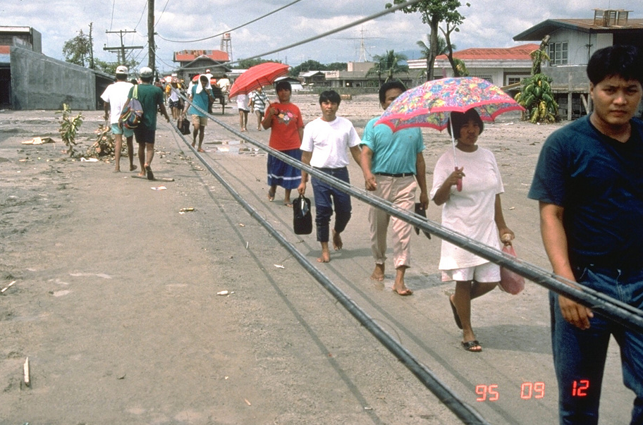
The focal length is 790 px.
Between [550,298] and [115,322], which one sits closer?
[550,298]

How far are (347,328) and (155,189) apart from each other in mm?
6825

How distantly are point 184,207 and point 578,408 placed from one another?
763 cm

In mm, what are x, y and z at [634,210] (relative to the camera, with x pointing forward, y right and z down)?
(2922, 1151, -8)

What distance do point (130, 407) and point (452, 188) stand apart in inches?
94.6

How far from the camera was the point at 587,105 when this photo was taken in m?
29.5

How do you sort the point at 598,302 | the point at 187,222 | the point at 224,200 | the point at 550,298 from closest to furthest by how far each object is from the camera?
the point at 598,302 → the point at 550,298 → the point at 187,222 → the point at 224,200

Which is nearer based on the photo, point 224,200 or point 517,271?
point 517,271

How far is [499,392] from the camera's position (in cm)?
433

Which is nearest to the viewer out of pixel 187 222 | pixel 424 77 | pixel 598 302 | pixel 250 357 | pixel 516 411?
pixel 598 302

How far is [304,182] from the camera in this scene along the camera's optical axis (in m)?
7.82

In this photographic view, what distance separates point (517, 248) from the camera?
8.12 meters

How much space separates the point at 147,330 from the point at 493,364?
225cm

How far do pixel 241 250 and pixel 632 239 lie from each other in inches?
208

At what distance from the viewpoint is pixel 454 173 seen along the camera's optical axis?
492 cm

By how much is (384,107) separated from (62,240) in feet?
11.7

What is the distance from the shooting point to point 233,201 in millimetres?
10920

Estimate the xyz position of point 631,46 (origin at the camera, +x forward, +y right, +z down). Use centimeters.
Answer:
(293, 114, -61)

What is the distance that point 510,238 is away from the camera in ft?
16.3

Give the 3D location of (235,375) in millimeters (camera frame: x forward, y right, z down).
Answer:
(4560, -493, 936)

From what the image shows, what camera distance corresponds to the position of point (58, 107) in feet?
131

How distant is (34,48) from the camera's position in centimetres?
5252

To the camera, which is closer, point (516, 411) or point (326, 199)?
point (516, 411)
